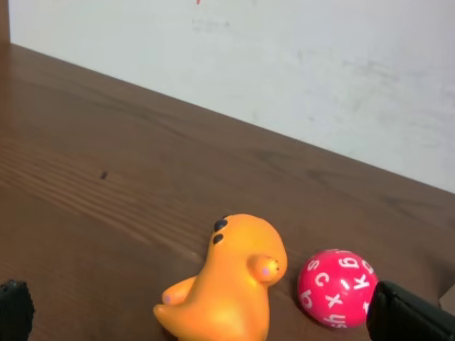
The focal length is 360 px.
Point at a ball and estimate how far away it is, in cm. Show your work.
Location: (339, 280)
Endpoints: (324, 323), (346, 251)
Span in the image = sqrt((346 - 324)**2 + (323 - 251)**2) = 75 px
Real span ~ 6.2 cm
Depth = focal length * real span / span in the image = 360 * 6.2 / 75 = 29.8 cm
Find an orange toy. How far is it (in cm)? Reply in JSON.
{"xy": [215, 310], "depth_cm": 22.1}
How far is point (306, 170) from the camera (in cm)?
52.5
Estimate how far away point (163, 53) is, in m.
0.603
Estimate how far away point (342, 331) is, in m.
0.304
